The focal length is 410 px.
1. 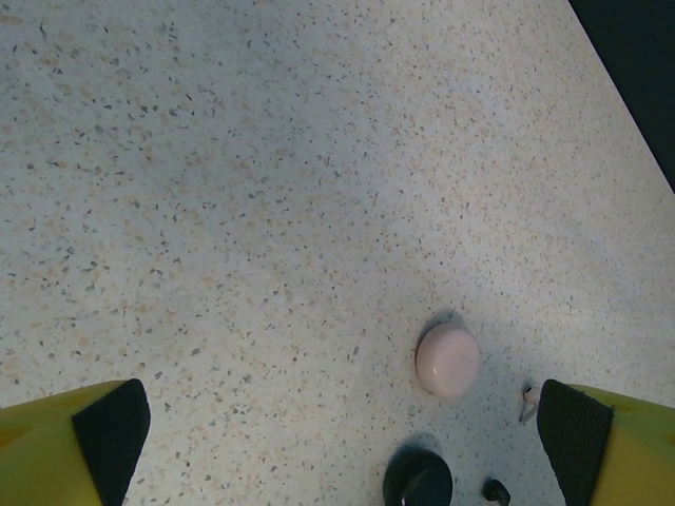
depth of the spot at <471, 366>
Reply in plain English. Somewhere near 276 mm.
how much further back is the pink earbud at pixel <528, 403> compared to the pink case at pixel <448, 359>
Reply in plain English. 81 mm, approximately.
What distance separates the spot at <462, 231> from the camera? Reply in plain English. I'd say 304 mm.
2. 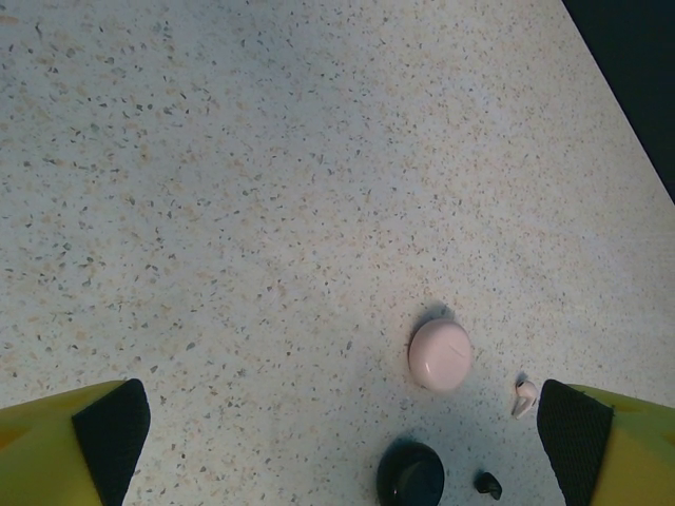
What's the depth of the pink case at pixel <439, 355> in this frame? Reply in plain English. It's roughly 267 mm from the lens.
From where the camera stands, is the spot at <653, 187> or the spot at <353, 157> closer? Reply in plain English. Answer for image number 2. Going with the spot at <353, 157>.
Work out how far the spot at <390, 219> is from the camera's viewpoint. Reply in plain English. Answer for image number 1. That's 266 mm.
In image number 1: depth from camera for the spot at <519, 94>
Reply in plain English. Somewhere near 351 mm.
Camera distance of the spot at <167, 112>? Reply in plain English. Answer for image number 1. Roughly 191 mm.
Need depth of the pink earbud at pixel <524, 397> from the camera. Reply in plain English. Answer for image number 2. Depth: 347 mm.
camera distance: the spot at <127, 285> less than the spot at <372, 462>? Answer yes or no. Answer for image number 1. yes
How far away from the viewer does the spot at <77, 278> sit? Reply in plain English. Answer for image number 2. 173 mm from the camera.
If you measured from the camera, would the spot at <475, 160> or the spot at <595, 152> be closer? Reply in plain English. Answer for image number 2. The spot at <475, 160> is the nearer one.
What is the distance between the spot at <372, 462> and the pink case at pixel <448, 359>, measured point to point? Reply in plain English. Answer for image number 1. About 79 mm, straight-line.
